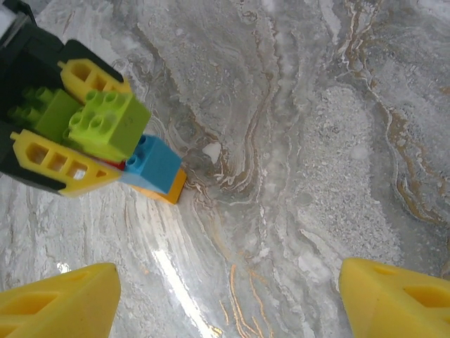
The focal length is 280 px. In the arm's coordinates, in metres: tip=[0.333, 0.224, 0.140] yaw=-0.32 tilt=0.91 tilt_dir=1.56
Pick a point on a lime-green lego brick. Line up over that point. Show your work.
Lime-green lego brick: pixel (46, 113)
Spot straight below the gripper: (292, 279)
Gap right in the picture ≈ -0.118 m
Gap up in the picture ≈ 0.097 m
Picture right, in the arm's axes = (cos(yaw), sin(yaw)) = (cos(-0.32), sin(-0.32)) = (0.949, -0.315)
Picture up, in the arm's axes = (-sin(yaw), cos(yaw)) = (0.315, 0.949)
Move = gap right * picture right + gap up * picture up = -0.118 * (0.949, -0.315) + 0.097 * (0.315, 0.949) = (-0.081, 0.129) m
New position = tip + move = (0.333, 0.224) + (-0.081, 0.129) = (0.252, 0.353) m
Distance to move = sqrt((-0.081)^2 + 0.129^2) = 0.152 m
Lined up already (within 0.02 m)? 0.152 >= 0.02, so no
